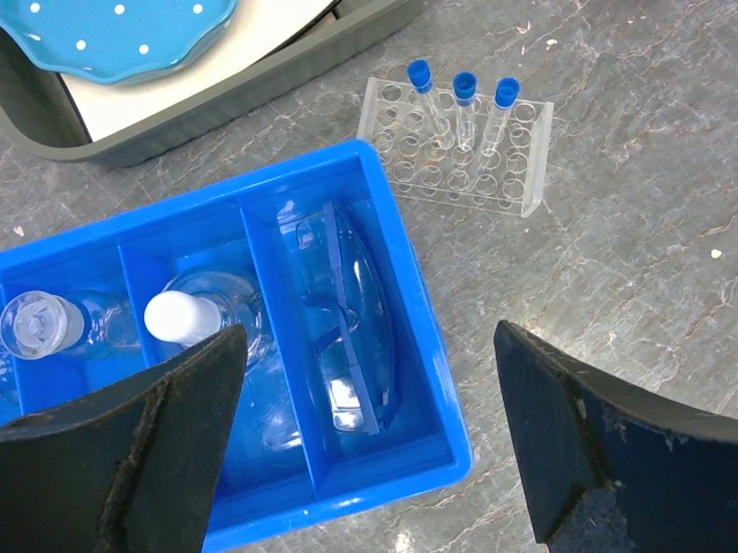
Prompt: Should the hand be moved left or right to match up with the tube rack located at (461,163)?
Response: Right.

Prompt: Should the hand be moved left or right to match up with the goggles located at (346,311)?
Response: Left.

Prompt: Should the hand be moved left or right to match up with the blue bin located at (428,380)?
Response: Right.

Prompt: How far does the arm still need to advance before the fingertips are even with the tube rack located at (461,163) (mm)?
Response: About 203 millimetres.

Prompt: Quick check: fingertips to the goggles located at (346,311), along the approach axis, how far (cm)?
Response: About 9.7 centimetres.

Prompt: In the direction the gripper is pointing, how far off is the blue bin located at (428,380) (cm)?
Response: About 3.7 centimetres.

